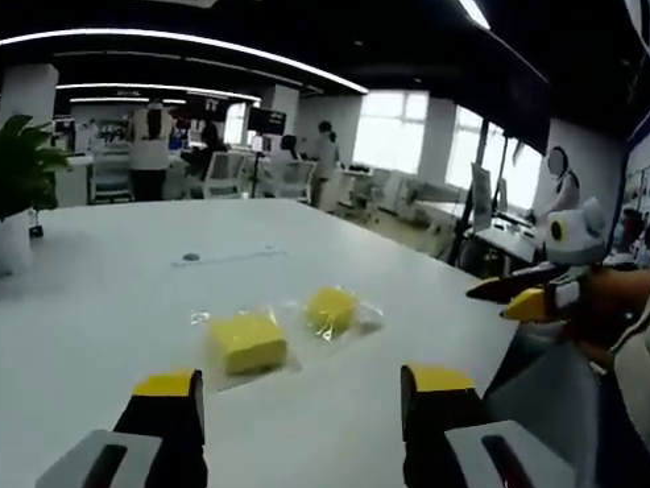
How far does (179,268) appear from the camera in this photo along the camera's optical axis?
0.53 meters

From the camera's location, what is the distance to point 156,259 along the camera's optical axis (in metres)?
0.54

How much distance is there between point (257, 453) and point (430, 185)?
5.22 metres

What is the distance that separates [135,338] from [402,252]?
0.80 m

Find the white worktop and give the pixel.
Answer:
[33, 347]

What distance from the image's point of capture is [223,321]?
13.57 inches

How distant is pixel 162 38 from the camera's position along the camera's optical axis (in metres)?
3.16

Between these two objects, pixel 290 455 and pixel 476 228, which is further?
pixel 476 228

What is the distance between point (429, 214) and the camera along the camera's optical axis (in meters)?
2.36

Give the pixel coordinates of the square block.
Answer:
(245, 340)

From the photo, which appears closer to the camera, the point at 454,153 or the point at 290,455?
the point at 290,455

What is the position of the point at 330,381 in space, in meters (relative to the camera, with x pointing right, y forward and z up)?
(0.009, 0.330, -0.177)

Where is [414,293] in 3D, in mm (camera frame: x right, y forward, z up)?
(210, 623, -115)

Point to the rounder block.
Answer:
[331,309]

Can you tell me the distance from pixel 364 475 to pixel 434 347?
0.900 feet

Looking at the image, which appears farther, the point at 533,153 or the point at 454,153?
the point at 454,153

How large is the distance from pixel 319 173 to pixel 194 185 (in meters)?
1.78

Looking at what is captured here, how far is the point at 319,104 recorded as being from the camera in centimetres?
641.1

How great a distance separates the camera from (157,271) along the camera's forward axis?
0.50 meters

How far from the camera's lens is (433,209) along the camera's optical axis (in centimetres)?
230.9
